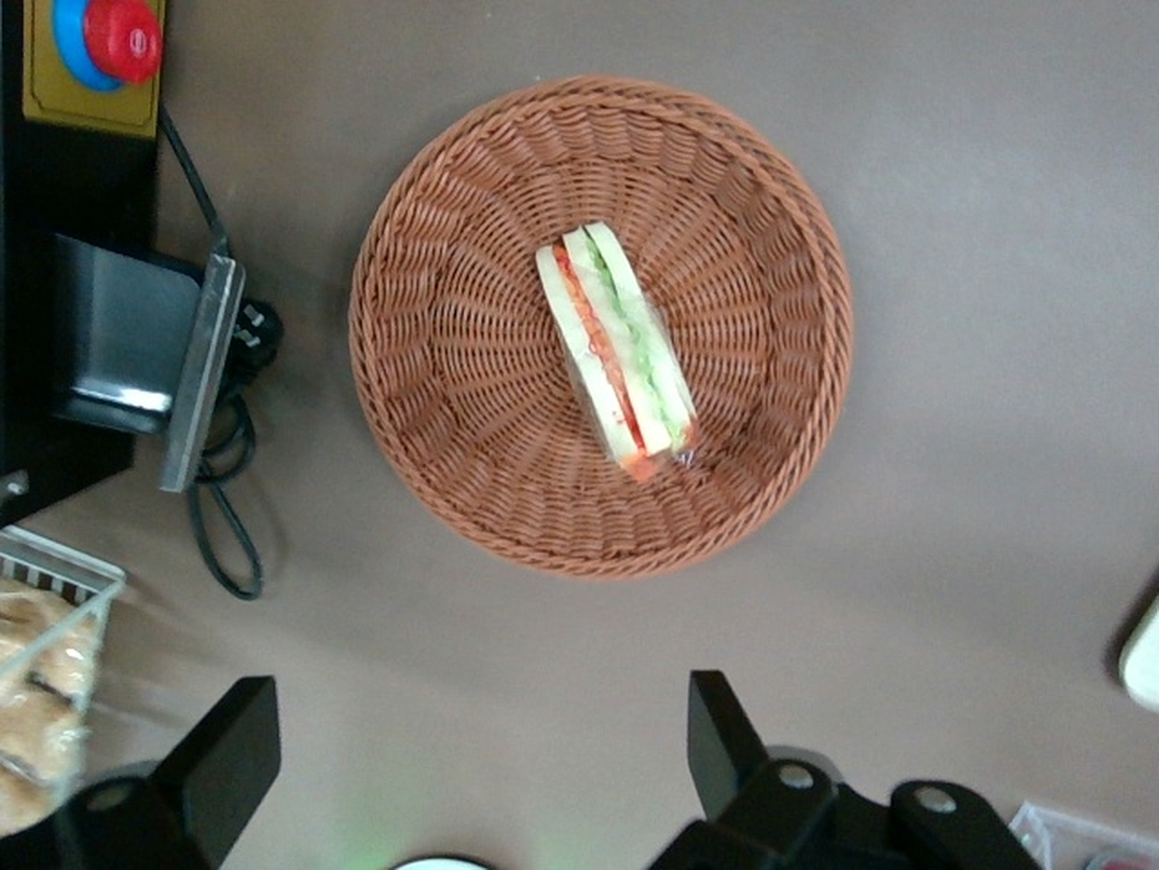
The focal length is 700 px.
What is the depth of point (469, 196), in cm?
42.2
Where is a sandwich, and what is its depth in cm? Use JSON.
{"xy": [618, 345], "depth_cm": 37.1}
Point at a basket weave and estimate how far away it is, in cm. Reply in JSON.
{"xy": [477, 417], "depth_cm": 47.9}
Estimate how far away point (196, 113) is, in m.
0.445
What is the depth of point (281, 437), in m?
0.510
